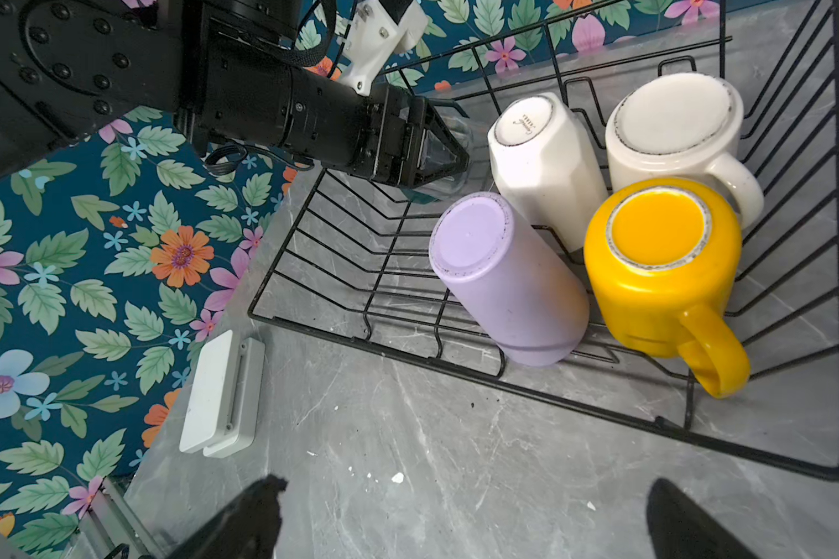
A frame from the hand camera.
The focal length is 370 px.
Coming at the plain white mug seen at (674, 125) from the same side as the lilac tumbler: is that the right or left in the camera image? Left
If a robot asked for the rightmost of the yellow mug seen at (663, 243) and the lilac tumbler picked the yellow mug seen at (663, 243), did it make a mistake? No
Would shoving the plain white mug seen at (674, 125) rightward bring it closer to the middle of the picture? No
